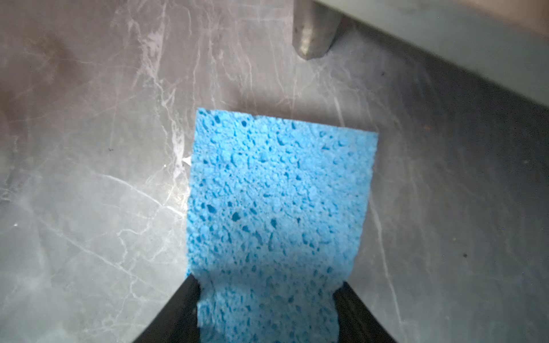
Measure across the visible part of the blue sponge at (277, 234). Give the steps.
True size ≈ 7.2 cm
Endpoints: (187, 223), (358, 244)
Size in pixels = √((358 - 187)² + (244 - 223)²) = 172 px
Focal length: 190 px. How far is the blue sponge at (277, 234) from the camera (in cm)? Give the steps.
Distance from the camera = focal length × true size / size in pixels = 190 × 7.2 / 172 = 8.0 cm
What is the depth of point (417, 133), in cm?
10.5
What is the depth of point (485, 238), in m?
0.10
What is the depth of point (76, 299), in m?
0.12
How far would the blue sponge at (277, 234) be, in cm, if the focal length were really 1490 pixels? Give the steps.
Distance from the camera = focal length × true size / size in pixels = 1490 × 7.2 / 172 = 62.4 cm
